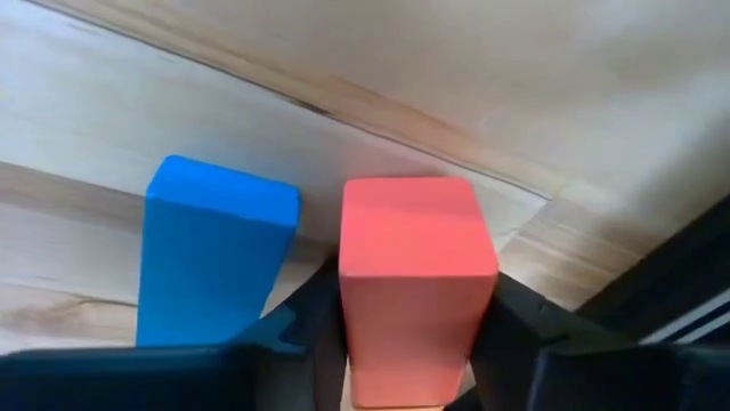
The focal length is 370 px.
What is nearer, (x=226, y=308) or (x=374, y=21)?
(x=374, y=21)

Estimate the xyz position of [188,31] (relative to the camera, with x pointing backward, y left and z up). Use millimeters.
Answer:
(-63, 32, 30)

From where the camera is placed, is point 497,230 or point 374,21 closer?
point 374,21

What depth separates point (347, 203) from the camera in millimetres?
83

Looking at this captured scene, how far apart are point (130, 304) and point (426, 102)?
10.1 cm

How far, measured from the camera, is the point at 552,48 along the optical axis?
0.243 feet

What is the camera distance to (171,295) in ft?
0.295

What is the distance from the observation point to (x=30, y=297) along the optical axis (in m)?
0.100

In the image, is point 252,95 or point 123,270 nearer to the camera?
point 252,95

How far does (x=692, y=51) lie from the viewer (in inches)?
3.10

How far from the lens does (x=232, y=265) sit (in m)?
0.085

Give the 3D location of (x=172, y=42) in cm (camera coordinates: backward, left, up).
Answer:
(-6.4, 3.5, 2.8)

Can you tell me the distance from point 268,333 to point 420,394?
0.206 ft

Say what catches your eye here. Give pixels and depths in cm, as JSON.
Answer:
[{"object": "blue block", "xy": [211, 251], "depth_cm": 8.1}, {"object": "black frame rail", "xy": [673, 308], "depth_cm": 11.8}, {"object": "red block", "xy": [416, 274], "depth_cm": 7.1}]

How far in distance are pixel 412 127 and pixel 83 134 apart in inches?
2.62

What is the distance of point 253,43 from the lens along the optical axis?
0.217 feet

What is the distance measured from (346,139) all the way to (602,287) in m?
0.115

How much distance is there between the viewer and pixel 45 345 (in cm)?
11.5
